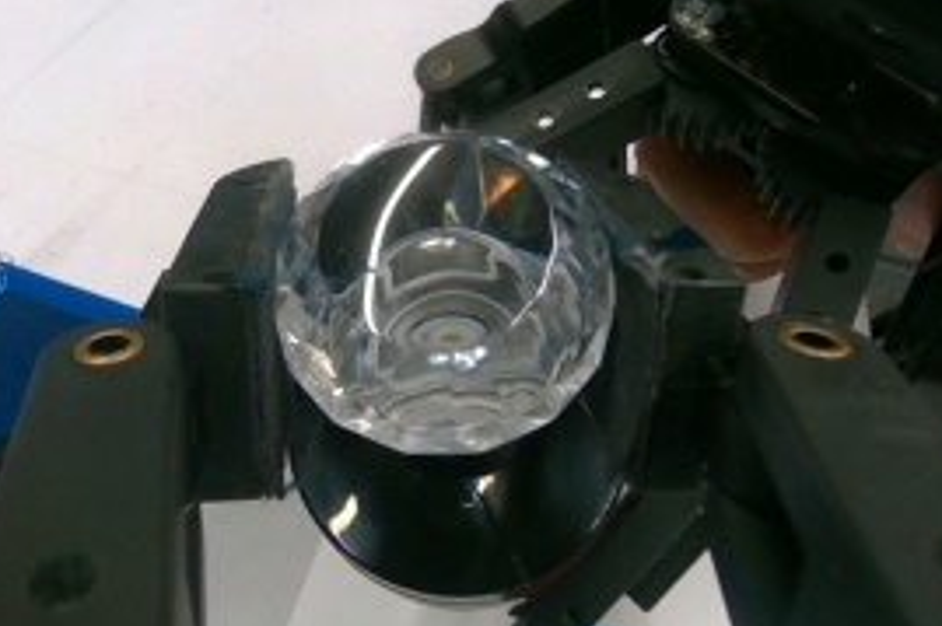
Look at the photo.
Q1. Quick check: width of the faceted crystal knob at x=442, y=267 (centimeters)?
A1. The breadth of the faceted crystal knob at x=442, y=267 is about 3.8 cm.

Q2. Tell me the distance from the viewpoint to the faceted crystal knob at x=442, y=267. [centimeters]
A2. The faceted crystal knob at x=442, y=267 lies at roughly 8.6 cm from the camera.

